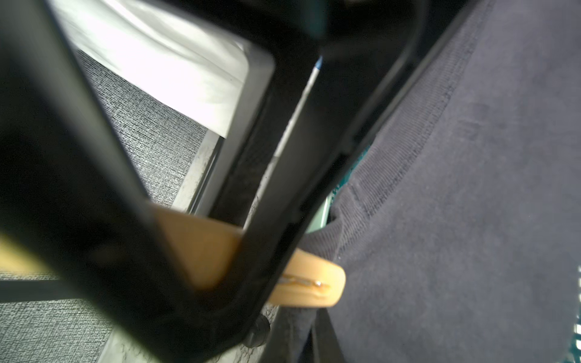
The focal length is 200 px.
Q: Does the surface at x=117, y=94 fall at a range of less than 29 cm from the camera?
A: no
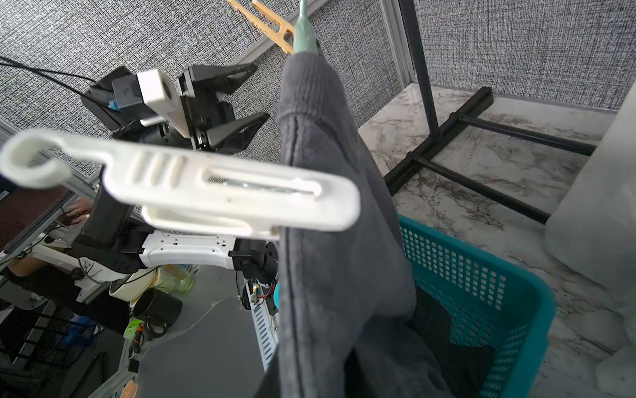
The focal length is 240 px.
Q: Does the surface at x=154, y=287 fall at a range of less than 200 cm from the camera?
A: yes
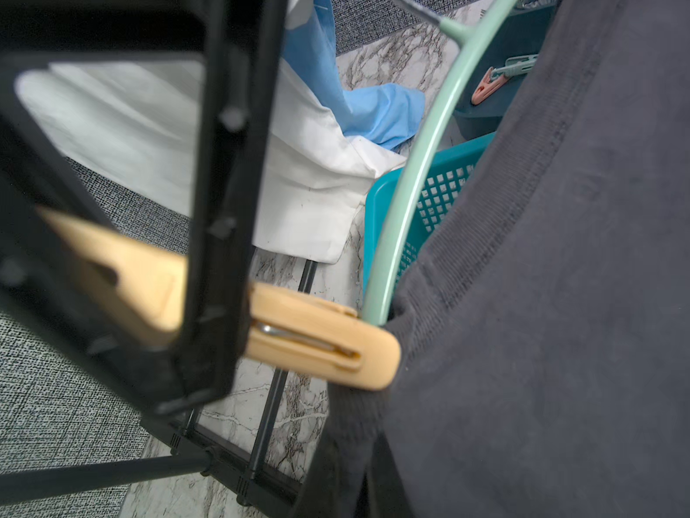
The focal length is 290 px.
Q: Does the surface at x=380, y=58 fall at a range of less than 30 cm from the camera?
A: no
